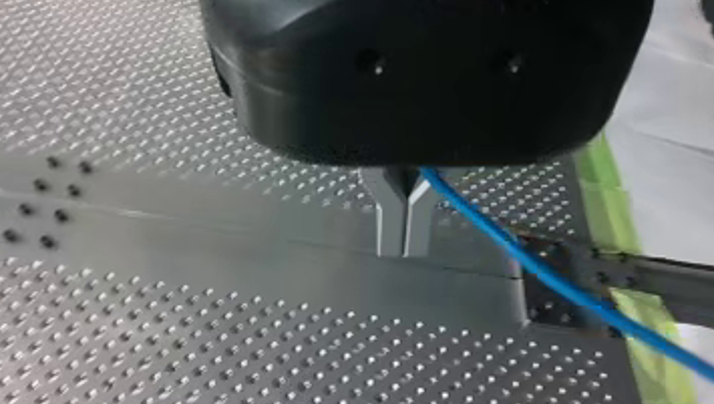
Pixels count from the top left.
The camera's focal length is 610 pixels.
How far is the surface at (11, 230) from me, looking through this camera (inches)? Approximately 20.3 inches.
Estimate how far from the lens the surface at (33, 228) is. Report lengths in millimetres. Approximately 521 millimetres.
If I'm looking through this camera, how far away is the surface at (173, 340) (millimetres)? That's 475 millimetres.
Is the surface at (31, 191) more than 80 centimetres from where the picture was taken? no
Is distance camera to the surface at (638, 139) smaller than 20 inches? no
